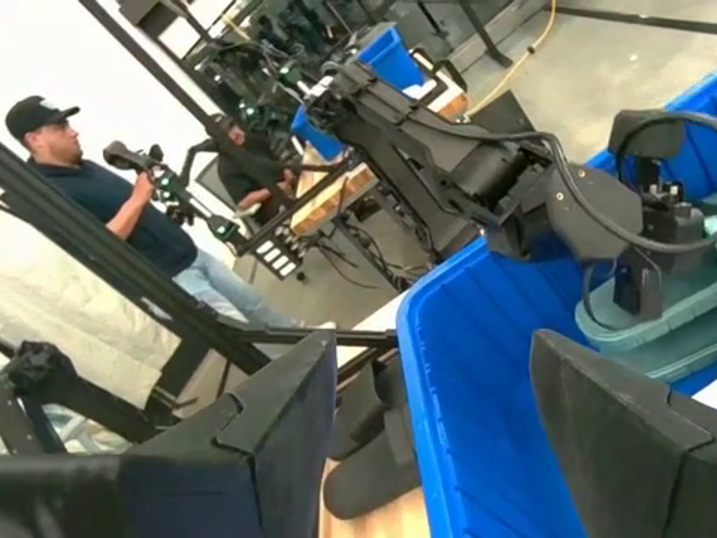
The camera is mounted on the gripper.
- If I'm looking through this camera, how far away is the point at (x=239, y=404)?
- 7.3 centimeters.
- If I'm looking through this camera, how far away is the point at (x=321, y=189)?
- 184.9 centimeters.
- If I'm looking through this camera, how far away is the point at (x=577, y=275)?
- 53.0 centimeters.
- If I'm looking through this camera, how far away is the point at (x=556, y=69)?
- 326.0 centimeters.
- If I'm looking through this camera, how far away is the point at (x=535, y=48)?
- 378.1 centimeters.
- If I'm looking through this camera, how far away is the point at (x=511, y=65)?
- 386.4 centimeters.
